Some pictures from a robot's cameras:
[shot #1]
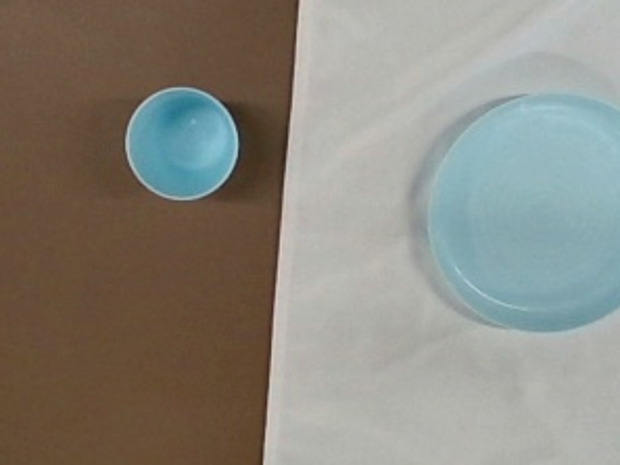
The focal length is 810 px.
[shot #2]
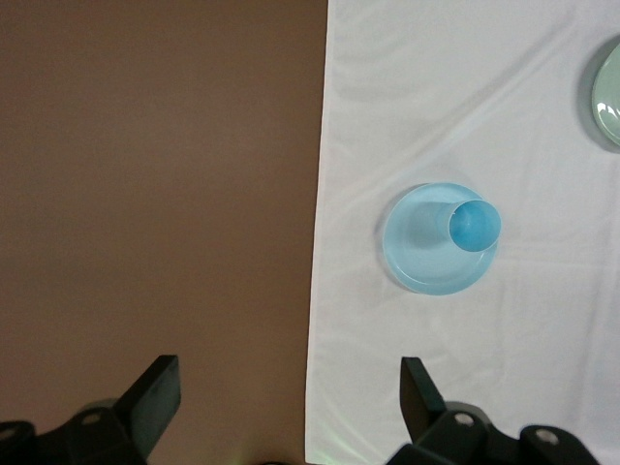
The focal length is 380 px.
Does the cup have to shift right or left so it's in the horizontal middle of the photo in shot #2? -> left
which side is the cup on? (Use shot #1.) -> left
